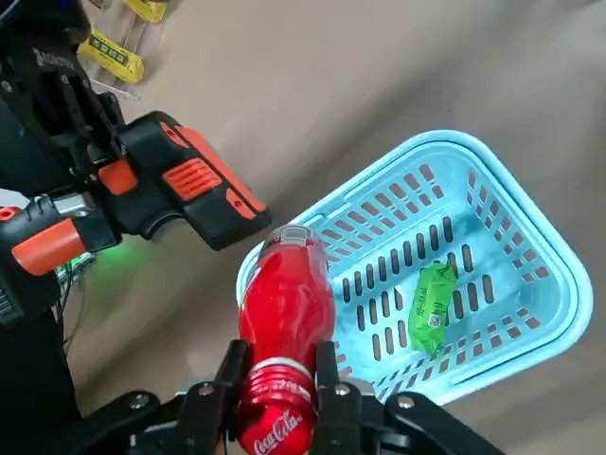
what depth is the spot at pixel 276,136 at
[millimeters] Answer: Approximately 675 millimeters
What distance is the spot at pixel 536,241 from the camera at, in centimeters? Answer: Approximately 32.4 centimeters
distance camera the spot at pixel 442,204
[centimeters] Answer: Approximately 51.3 centimeters
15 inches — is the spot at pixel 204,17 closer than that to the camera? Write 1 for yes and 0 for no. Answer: 0
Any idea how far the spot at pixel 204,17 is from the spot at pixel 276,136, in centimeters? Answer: Approximately 37.8 centimeters
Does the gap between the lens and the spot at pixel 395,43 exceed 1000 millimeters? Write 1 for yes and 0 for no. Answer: 0
